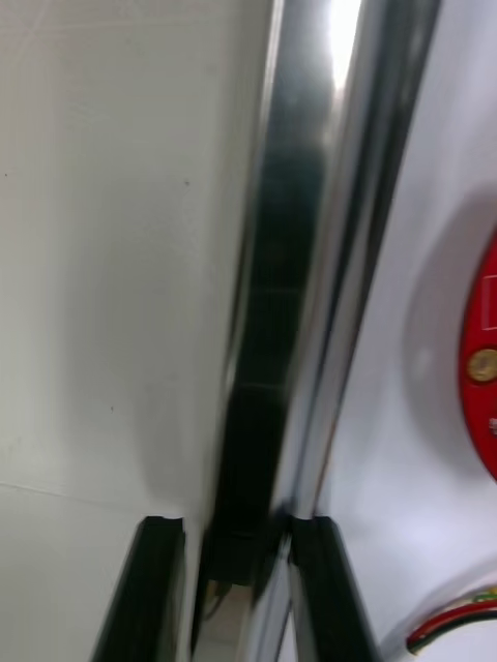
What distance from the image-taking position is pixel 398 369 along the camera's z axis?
9.0 centimetres

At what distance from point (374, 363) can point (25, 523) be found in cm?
11.2

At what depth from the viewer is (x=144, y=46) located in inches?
3.02

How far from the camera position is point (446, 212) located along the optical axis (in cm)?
8.0

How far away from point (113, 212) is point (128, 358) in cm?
3.4

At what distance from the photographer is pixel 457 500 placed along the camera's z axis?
98mm

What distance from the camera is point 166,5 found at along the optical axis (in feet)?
0.243

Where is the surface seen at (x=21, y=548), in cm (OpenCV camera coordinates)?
(-6.8, 6.8, 12.6)

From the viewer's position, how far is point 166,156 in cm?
8.3

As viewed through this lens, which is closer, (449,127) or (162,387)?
(449,127)

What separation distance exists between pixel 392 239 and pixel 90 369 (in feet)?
0.250

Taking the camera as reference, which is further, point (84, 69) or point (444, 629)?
point (444, 629)

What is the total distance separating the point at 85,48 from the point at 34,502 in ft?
0.381

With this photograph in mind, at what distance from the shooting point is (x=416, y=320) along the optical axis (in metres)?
0.087

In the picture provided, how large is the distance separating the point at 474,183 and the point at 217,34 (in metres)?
0.056

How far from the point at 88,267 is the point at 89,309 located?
0.033 feet

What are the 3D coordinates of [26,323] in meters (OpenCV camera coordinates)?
(-0.052, -0.002, 0.099)

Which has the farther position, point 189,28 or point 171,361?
point 171,361

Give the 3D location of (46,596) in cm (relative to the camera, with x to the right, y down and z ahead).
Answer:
(-6.3, 8.7, 13.2)

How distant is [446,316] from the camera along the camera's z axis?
0.279ft

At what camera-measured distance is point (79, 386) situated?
0.103 m
